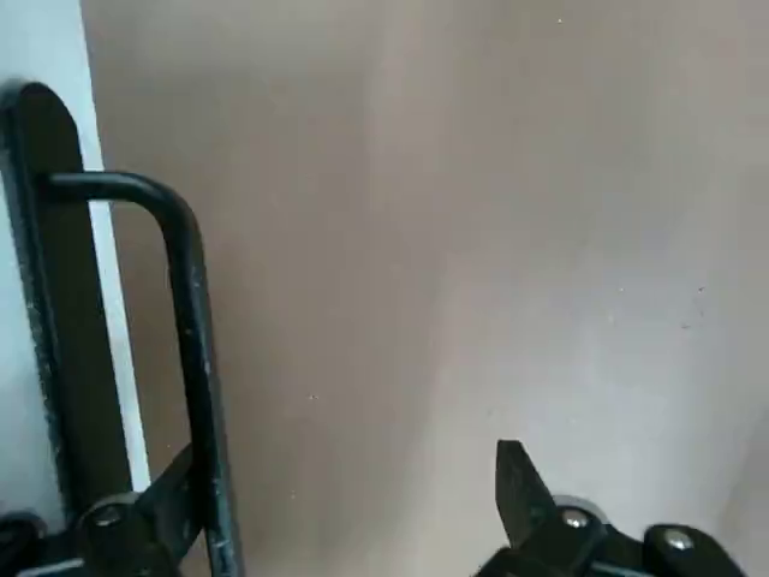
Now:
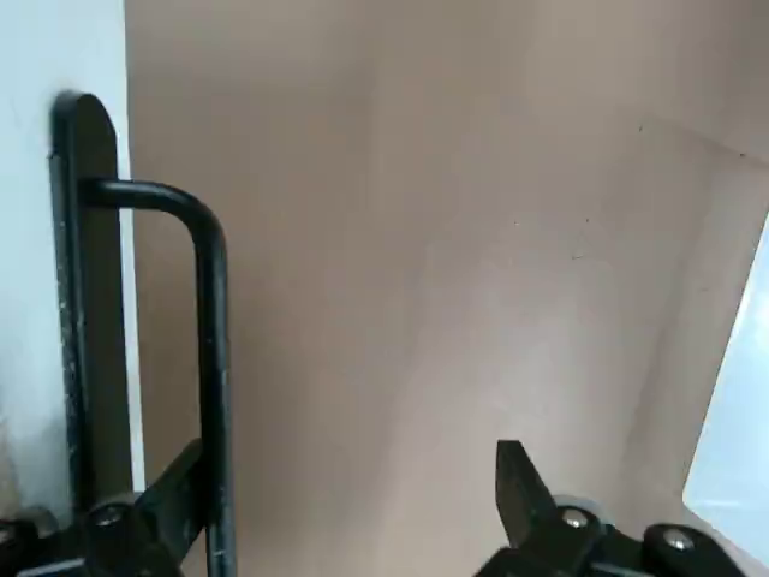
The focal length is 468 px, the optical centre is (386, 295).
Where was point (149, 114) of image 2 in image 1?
[277, 167]
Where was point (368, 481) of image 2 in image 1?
[451, 539]
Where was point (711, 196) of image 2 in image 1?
out of view
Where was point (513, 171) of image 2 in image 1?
[630, 236]
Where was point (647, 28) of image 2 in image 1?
out of view
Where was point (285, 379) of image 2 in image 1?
[381, 432]
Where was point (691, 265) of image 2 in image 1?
out of view
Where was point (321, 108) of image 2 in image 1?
[443, 166]
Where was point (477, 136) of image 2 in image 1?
[596, 199]
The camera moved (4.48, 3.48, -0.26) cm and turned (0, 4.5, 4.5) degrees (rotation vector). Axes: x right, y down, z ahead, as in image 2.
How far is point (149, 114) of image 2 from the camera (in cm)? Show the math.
In image 1: (277, 167)
Lens distortion: small
With the camera's turn undone = (277, 167) rotated by (0, -4.5, -4.5) degrees = (227, 175)
Disparity in x = 227 - 149 = 78 px
Pixels from centre = 227 - 386 = -159 px
Depth = (focal length * move right - pixels from centre * move ahead) / disparity = (468 * 4.48 - (-159) * (-0.26)) / 78 = (2096.64 - 41.34) / 78 = 2055.3 / 78 = 26.4 cm
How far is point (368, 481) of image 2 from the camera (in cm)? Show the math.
In image 1: (451, 539)
Lens distortion: small
With the camera's turn undone = (451, 539) rotated by (0, -4.5, -4.5) degrees = (433, 532)
Disparity in x = 433 - 368 = 65 px
Pixels from centre = 433 - 386 = 47 px
Depth = (focal length * move right - pixels from centre * move ahead) / disparity = (468 * 4.48 - 47 * (-0.26)) / 65 = (2096.64 - (-12.22)) / 65 = 2108.86 / 65 = 32.4 cm
